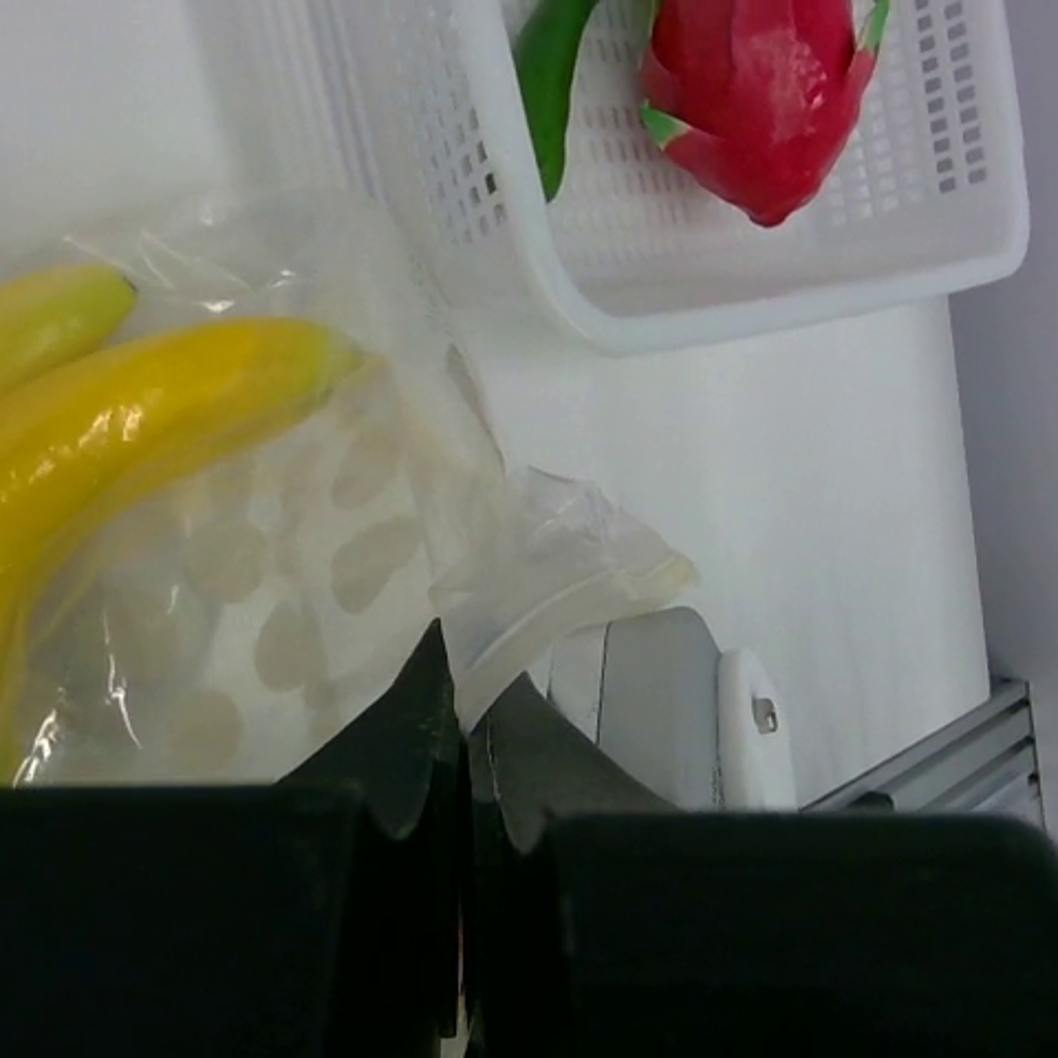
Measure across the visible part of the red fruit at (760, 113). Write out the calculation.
True span ~ 9.2 cm
Endpoints: (644, 113), (858, 113)
Apparent span = 858 - 644 = 214 px
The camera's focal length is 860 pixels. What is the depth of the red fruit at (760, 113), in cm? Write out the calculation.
Depth = focal length * true span / apparent span = 860 * 9.2 / 214 = 37.0 cm
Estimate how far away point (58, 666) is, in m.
0.268
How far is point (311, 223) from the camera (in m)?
0.324
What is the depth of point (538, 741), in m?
0.093
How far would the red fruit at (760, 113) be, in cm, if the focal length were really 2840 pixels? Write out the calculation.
Depth = focal length * true span / apparent span = 2840 * 9.2 / 214 = 122.1 cm
